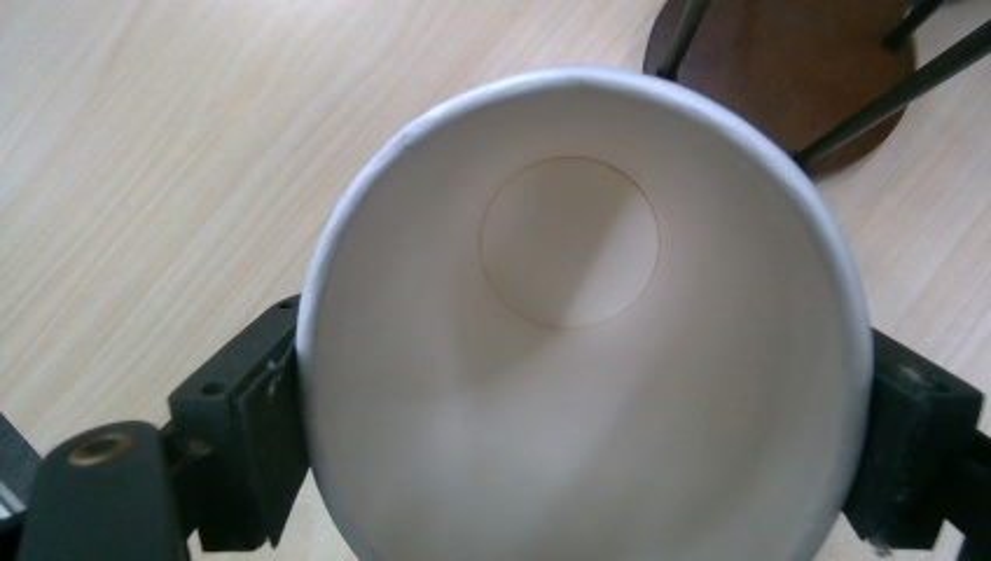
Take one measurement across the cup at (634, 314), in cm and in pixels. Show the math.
Physical size ≈ 7.5 cm
Opposite edges: (300, 314), (865, 314)
Size in the image = 865 - 300 = 565 px
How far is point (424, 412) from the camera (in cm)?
9.8
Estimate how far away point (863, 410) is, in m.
0.07
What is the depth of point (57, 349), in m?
0.25
